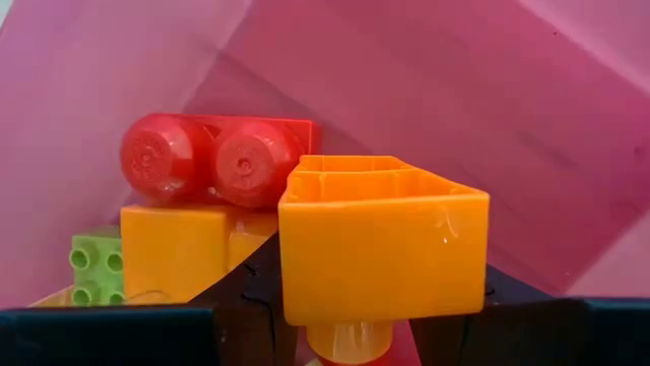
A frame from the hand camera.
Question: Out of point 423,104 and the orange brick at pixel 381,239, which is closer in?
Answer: orange brick at pixel 381,239

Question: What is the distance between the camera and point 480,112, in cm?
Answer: 12.4

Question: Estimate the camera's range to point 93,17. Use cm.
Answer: 14.5

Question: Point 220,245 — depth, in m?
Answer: 0.108

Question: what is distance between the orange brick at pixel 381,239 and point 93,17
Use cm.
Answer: 16.4

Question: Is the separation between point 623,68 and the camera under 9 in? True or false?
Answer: true

